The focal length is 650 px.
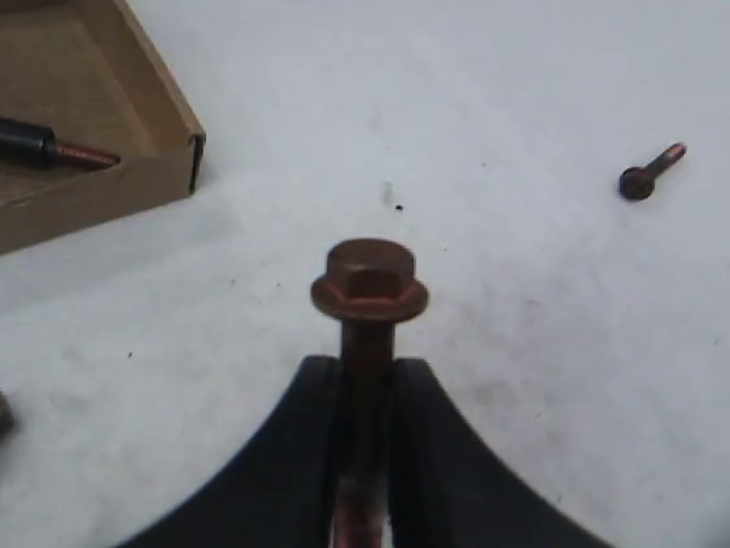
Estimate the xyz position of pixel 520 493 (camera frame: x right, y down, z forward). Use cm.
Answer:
(1.8, 2.5, 7.7)

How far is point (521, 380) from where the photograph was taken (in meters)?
0.293

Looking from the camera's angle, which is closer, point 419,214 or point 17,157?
point 17,157

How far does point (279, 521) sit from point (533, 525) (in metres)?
0.027

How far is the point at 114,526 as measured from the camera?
0.226 m

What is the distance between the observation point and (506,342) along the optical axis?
30.0 cm

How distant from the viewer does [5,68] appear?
30.5cm

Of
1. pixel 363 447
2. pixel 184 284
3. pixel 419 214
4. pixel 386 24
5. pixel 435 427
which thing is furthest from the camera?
pixel 386 24

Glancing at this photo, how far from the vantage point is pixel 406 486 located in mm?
96

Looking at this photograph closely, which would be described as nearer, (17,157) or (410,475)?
(410,475)

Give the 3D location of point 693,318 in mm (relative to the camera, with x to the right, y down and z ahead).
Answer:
(166, 22, 335)

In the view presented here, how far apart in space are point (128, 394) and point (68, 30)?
197 mm

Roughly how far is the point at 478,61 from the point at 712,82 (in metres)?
0.171

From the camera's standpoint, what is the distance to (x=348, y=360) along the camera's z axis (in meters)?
0.107

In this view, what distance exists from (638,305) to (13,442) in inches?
11.06

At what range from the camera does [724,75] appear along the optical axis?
1.470 ft

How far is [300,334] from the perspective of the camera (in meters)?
0.277

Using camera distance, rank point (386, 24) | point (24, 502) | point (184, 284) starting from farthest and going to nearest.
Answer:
point (386, 24)
point (184, 284)
point (24, 502)

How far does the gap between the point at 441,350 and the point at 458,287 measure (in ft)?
0.115

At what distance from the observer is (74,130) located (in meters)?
0.298

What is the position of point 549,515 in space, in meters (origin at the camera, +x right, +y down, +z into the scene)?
(0.020, 0.026, 0.073)

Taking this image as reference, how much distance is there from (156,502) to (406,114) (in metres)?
0.230
